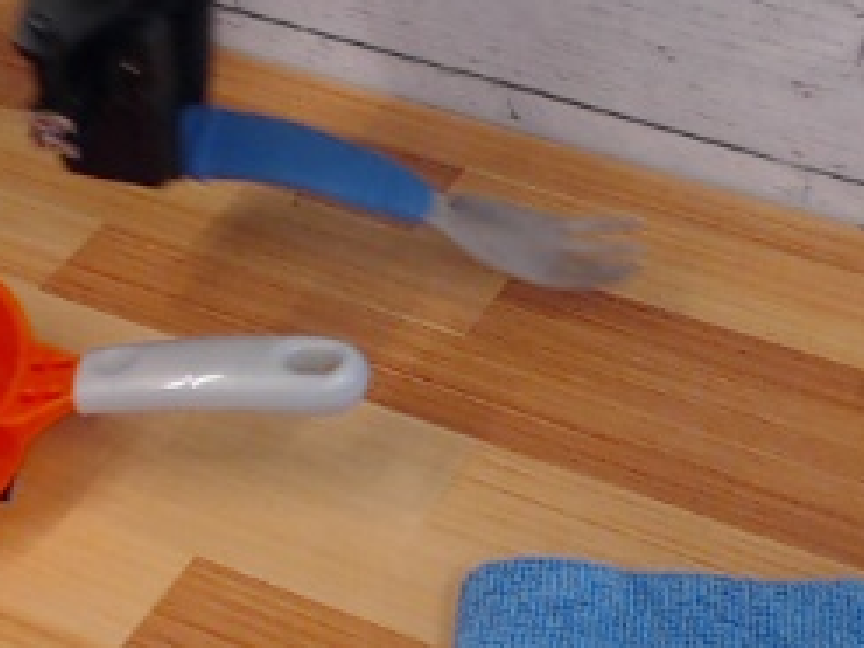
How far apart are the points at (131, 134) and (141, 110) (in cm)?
1.9
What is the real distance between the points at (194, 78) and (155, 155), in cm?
3.8
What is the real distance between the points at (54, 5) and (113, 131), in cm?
5.4
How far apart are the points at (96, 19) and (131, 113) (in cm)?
4.8
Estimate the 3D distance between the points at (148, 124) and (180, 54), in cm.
4.2
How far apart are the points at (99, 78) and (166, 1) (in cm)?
4.9
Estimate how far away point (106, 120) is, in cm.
48.6
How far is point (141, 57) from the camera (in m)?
0.459
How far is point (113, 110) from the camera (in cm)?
48.3
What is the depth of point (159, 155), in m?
0.485
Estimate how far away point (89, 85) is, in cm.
45.2
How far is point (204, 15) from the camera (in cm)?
50.0
